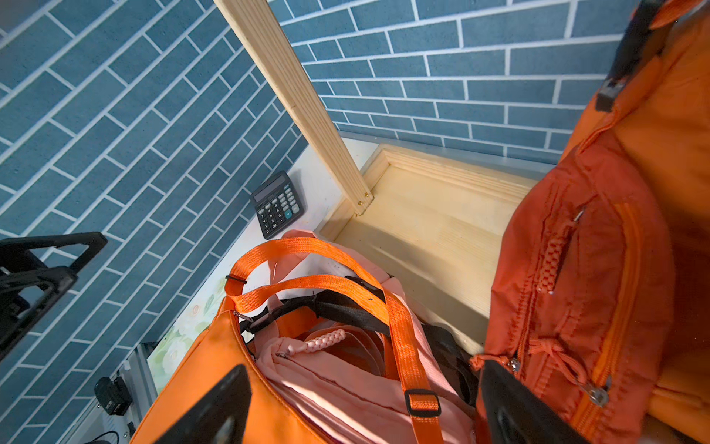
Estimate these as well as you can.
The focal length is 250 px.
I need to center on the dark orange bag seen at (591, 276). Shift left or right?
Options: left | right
right
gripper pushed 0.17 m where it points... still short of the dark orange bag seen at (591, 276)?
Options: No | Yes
No
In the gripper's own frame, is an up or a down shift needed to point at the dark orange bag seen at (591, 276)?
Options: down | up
down
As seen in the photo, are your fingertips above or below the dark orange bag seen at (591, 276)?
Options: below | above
below
